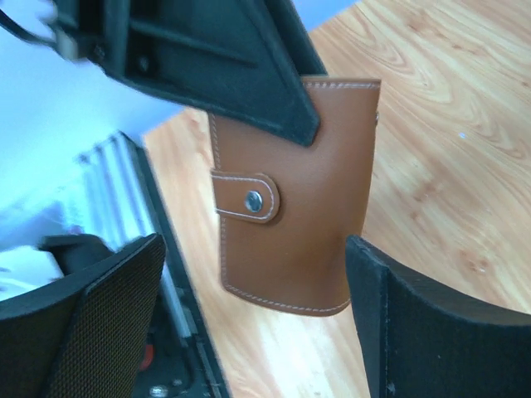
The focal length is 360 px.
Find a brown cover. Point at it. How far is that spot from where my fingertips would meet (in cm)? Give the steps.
Where the fingertips would meet: at (254, 243), depth ≈ 14.9 cm
Brown cover: at (283, 240), depth ≈ 15.9 cm
Ahead = object depth − fingertip depth = 15.9 − 14.9 = 1.0 cm
Right of the fingertips ≈ 1.2 cm
Down from the fingertips ≈ 0.0 cm
Straight-line distance = √(ahead² + right² + down²) = √(1.0² + 1.2² + 0.0²) = 1.6 cm
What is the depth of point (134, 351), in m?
0.117
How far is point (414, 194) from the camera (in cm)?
38.6
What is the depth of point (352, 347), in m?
0.341
